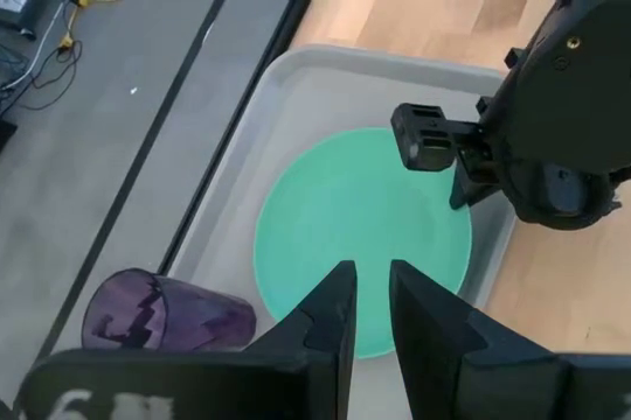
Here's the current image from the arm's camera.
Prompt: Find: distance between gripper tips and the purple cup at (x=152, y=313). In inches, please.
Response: My estimate: 11.9 in.

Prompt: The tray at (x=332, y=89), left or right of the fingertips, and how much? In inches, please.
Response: Approximately 0.5 in to the left.

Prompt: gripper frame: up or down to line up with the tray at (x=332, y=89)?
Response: In the gripper's frame, the vertical direction toward the tray at (x=332, y=89) is up.

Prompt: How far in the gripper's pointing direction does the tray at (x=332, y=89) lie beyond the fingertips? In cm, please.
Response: About 42.8 cm along the axis.

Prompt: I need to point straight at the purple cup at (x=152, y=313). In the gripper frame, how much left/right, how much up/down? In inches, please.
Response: Go 7.0 in to the left and 5.8 in down.

